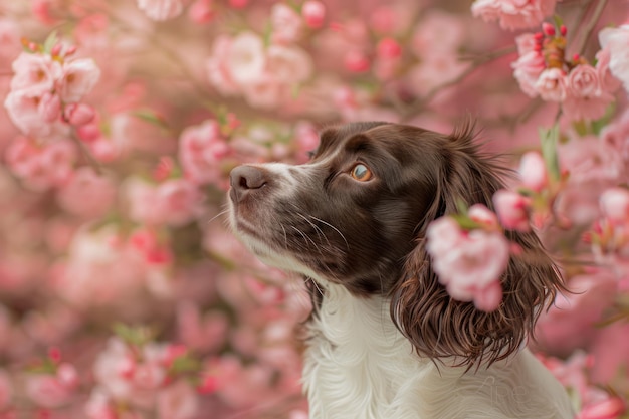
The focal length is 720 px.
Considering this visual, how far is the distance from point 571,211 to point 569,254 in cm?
16

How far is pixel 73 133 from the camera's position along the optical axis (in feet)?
8.87

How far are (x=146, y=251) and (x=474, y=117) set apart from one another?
1648 mm

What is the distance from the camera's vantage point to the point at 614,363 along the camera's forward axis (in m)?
3.00

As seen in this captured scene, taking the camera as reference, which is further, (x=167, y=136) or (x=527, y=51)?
(x=167, y=136)

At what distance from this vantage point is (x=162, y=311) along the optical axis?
359 cm

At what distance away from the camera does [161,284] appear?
334 cm

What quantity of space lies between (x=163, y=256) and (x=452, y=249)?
2127 millimetres

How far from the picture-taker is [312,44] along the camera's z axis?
123 inches

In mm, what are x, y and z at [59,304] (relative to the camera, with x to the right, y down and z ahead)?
(-1258, 472, 3545)

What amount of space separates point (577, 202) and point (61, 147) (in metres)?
1.95

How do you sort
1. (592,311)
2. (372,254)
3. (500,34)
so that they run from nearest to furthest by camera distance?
(372,254) → (592,311) → (500,34)

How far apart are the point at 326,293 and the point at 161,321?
64.6 inches

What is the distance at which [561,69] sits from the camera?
6.67ft

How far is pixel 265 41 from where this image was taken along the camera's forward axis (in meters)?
2.78

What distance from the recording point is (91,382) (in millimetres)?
3273

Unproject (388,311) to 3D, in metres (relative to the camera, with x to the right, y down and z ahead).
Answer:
(0.20, 0.28, 1.98)

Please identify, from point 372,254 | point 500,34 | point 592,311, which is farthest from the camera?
point 500,34

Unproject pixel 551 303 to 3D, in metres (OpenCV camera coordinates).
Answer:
(0.62, 0.25, 1.88)

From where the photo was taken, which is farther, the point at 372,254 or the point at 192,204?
the point at 192,204

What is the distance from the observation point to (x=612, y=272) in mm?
2412

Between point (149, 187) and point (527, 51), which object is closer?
point (527, 51)

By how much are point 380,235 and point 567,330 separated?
1.54m
